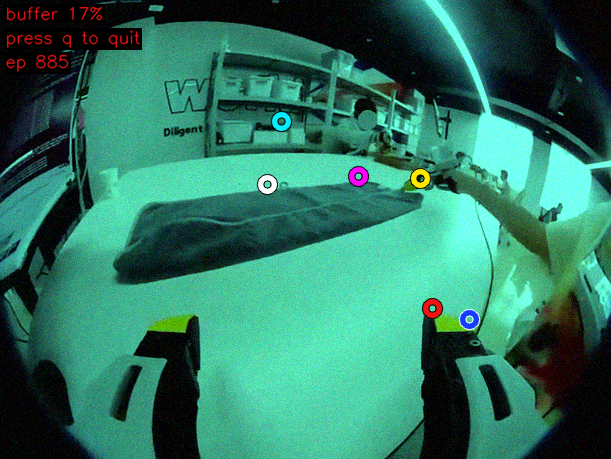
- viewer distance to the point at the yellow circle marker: 492 mm
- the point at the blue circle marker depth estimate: 174 mm
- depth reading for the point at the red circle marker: 196 mm
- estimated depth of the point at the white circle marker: 552 mm
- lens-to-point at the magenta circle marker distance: 788 mm
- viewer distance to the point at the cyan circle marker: 2720 mm
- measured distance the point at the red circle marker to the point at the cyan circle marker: 3093 mm
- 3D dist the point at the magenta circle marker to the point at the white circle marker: 405 mm
